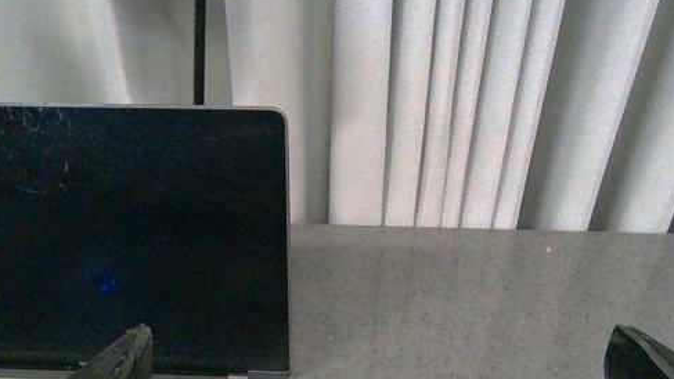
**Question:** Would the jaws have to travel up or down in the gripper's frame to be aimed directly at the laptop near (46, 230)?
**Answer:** It's down.

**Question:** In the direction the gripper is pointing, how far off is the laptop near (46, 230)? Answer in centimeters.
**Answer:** 23.9 cm or so.

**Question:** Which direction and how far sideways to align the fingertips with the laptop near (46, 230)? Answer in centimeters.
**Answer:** I'd say 19.7 cm left.

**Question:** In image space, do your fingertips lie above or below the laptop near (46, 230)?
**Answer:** The fingertips appear below the laptop near (46, 230) in the frame.

